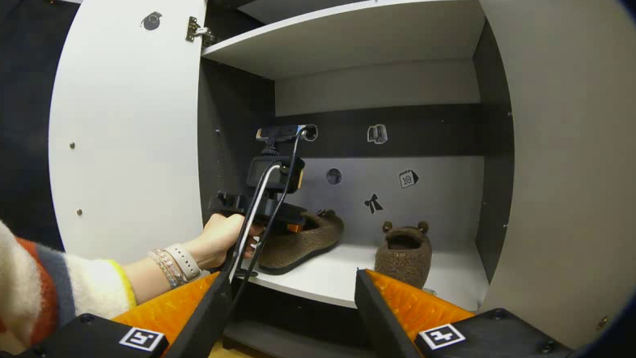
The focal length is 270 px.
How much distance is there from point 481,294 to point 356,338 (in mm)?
273

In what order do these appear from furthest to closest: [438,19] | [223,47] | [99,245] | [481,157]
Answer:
[481,157]
[223,47]
[438,19]
[99,245]

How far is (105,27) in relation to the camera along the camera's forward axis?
0.677ft

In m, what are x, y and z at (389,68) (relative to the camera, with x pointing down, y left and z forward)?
(-0.285, -0.173, 0.528)

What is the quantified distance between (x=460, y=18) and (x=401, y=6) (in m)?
0.105

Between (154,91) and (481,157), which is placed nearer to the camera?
(154,91)

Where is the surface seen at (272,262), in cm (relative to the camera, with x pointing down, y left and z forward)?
(16.3, 7.4, 41.0)

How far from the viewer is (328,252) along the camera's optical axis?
0.511m

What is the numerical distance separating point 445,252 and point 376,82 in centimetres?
45.0

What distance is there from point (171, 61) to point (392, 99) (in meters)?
0.461

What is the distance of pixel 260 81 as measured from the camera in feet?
1.908

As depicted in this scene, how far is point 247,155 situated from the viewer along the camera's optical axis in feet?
1.827

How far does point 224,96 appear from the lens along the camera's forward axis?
1.550 ft

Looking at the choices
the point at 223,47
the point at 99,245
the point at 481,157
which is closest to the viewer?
the point at 99,245

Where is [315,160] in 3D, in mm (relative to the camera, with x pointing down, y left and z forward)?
(-51, 7, 630)

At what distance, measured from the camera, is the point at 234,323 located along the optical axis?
46.2 centimetres

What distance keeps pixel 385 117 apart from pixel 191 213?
1.514 ft

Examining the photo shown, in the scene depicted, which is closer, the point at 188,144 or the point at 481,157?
the point at 188,144

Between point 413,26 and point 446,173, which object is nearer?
point 413,26

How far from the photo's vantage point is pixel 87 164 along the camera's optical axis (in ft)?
0.758

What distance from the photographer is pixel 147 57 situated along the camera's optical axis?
29.1cm

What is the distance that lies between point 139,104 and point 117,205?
0.173 m

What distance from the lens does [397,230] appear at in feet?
1.341
